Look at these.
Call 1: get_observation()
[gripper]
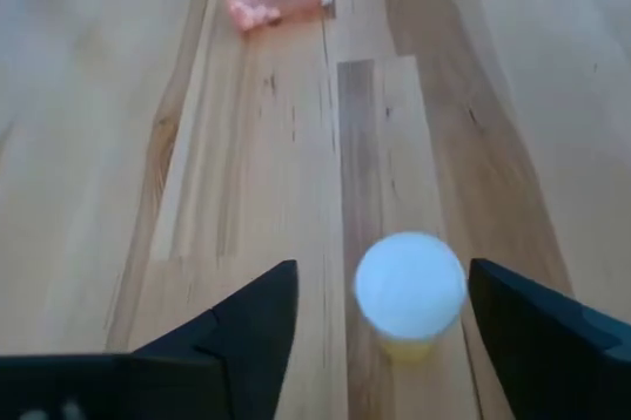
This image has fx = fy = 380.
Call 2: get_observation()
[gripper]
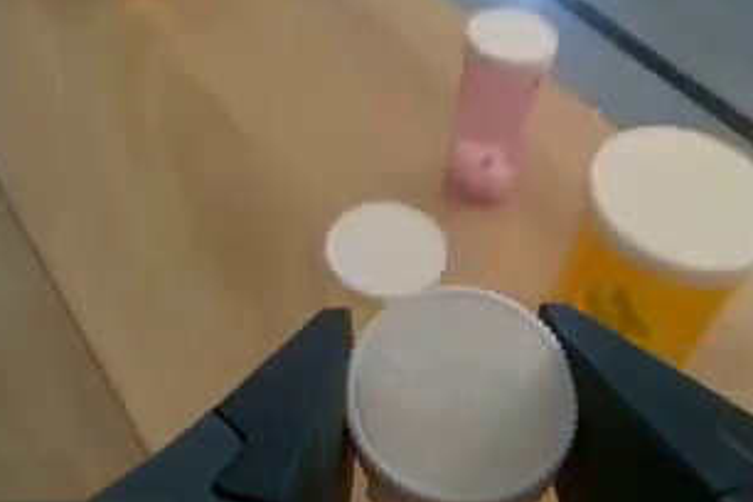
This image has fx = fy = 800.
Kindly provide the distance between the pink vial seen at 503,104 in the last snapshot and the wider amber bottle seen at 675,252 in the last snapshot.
7.9 centimeters
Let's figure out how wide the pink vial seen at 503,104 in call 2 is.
2.2 centimeters
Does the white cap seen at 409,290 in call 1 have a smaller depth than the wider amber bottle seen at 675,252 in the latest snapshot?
Yes
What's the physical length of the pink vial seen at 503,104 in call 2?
6.4 centimeters
